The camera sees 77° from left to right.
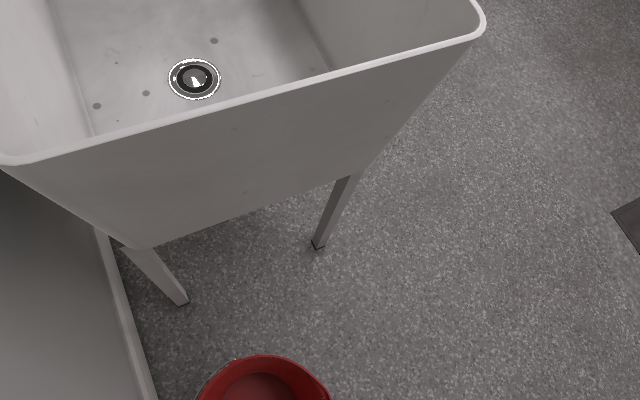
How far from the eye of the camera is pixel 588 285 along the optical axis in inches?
51.53

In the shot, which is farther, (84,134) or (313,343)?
(313,343)

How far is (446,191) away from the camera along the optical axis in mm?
1354

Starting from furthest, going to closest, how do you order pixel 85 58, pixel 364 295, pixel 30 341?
pixel 364 295
pixel 85 58
pixel 30 341

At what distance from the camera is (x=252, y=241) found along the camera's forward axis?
1179mm

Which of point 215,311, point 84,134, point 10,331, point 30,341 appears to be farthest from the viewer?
point 215,311

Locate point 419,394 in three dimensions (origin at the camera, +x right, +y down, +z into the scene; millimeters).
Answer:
(272, 531, 1097)

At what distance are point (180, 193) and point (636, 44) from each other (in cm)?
219.2

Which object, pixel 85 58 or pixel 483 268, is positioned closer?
pixel 85 58

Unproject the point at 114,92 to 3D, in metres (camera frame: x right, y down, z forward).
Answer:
(-0.345, -0.180, 0.674)

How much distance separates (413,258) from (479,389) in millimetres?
402

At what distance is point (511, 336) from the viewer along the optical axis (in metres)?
1.201

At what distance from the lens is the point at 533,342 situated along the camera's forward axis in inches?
47.46

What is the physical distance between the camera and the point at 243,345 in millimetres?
1069

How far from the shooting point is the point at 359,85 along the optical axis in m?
0.408

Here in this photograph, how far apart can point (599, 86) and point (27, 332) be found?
2025 mm

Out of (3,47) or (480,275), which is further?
(480,275)

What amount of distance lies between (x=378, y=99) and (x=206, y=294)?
834 mm

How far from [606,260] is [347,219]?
2.948 ft

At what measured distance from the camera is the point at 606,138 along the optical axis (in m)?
1.565

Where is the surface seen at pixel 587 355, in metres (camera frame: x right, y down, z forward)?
(0.812, 0.472, 1.218)

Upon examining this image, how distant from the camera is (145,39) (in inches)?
28.51

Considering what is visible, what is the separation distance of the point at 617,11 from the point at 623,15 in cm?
3.3
